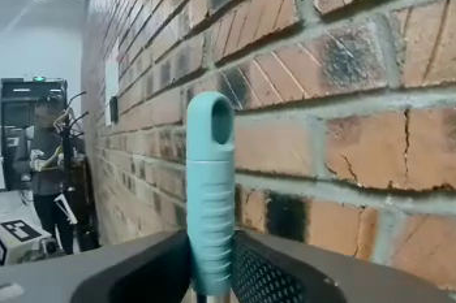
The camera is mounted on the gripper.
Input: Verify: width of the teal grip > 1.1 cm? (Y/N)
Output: Y
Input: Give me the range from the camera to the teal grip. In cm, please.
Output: The teal grip sits about 9.5 cm away.
